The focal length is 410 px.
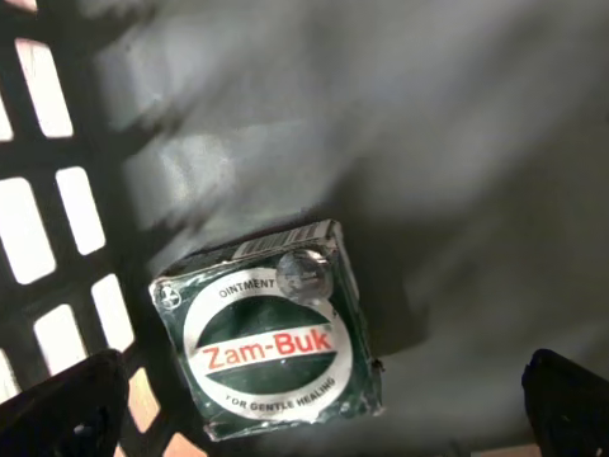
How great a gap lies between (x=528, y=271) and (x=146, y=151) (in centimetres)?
15.1

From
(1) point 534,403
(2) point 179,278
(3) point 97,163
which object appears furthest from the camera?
(3) point 97,163

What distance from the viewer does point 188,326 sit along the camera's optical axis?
13.5 centimetres

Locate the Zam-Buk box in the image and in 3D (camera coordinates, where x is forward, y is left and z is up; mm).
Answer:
[269,335], at (133, 11, -34)

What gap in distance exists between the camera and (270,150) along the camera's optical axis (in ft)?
0.490

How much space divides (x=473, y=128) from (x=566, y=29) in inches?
1.72

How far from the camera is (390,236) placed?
15.4 cm

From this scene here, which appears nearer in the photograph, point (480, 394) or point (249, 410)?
point (249, 410)

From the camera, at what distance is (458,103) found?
0.468 ft

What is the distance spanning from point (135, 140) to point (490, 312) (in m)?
0.150

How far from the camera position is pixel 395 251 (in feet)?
0.511

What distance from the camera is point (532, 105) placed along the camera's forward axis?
0.465 feet

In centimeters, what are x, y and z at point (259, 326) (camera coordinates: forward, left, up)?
(13.3, 1.4, -3.1)

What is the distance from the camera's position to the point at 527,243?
0.153 meters

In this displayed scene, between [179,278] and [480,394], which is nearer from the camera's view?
[179,278]

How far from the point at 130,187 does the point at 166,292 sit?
1.83 inches

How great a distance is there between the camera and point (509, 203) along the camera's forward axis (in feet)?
0.492

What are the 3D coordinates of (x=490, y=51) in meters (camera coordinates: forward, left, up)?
(0.138, -0.064, 0.061)
